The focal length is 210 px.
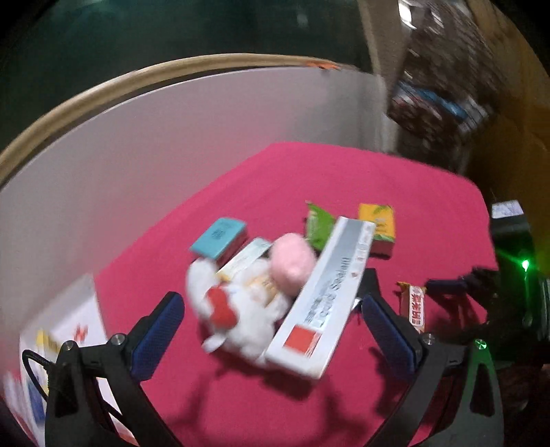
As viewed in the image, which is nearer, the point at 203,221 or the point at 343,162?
the point at 203,221

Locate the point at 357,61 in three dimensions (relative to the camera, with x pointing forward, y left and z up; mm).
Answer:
(1366, -780, 1564)

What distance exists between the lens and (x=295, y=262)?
0.664 ft

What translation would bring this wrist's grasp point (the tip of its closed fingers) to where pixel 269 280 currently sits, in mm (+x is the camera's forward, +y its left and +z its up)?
(64, 3, -12)

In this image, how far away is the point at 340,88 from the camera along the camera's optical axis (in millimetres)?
935

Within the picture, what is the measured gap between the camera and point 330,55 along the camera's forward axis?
0.970 metres

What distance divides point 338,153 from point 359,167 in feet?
0.296

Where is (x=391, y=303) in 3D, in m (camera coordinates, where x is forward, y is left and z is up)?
(0.196, -0.130, -0.079)

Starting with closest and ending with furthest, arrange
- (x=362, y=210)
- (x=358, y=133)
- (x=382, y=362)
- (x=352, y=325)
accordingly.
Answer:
(x=382, y=362)
(x=352, y=325)
(x=362, y=210)
(x=358, y=133)

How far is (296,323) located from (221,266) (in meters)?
0.149

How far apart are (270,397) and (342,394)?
6.5 cm

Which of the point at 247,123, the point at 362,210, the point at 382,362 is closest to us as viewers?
the point at 382,362

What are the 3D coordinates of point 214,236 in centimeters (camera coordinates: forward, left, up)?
(28.3, 8.1, -0.8)

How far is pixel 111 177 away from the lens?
0.914 ft

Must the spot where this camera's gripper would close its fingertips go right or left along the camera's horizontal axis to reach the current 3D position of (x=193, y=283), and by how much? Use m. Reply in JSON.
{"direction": "left", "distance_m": 0.065}

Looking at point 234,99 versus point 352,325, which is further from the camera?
point 234,99

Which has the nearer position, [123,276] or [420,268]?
[420,268]

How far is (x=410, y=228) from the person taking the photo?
273 millimetres

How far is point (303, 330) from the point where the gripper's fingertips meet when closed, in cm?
4.3

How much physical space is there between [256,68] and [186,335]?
0.699 meters

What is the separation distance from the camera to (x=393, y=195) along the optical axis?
13.32 inches

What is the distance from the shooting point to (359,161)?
0.456m

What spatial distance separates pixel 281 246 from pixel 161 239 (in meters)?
0.243

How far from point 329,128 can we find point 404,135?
49.44 inches

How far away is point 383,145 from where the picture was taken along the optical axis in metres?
1.752

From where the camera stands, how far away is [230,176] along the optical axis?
478 mm

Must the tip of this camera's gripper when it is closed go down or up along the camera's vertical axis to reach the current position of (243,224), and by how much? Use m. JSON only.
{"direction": "up", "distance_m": 0.044}
